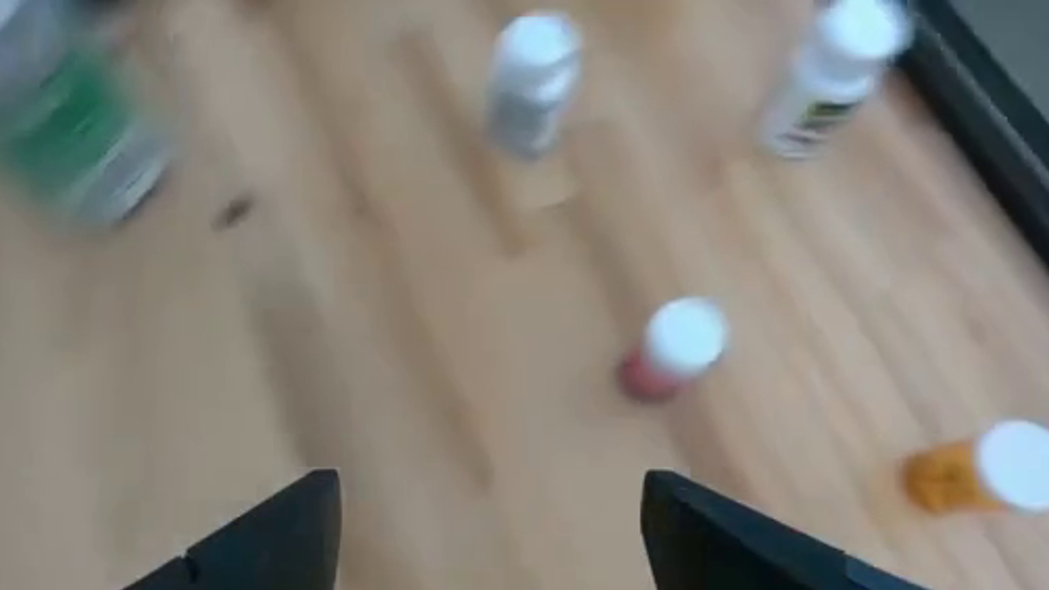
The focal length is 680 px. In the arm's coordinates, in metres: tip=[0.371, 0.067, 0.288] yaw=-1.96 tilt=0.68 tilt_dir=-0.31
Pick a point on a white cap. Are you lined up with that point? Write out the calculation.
White cap: at (672, 347)
Going straight down, the gripper lands at: (487, 571)
Error right in the picture: about 0.098 m
Error up in the picture: about 0.109 m
Picture right, in the arm's axes = (cos(yaw), sin(yaw)) = (cos(-1.96), sin(-1.96)) = (-0.379, -0.925)
Picture up, in the arm's axes = (-sin(yaw), cos(yaw)) = (0.925, -0.379)
Move = error right * picture right + error up * picture up = 0.098 * (-0.379, -0.925) + 0.109 * (0.925, -0.379) = (0.064, -0.132) m
Goal = tip + move = (0.371, 0.067) + (0.064, -0.132) = (0.435, -0.065) m
Length of the move = sqrt(0.064^2 + (-0.132)^2) = 0.147 m
Lined up (within 0.02 m)? 0.147 >= 0.02, so no
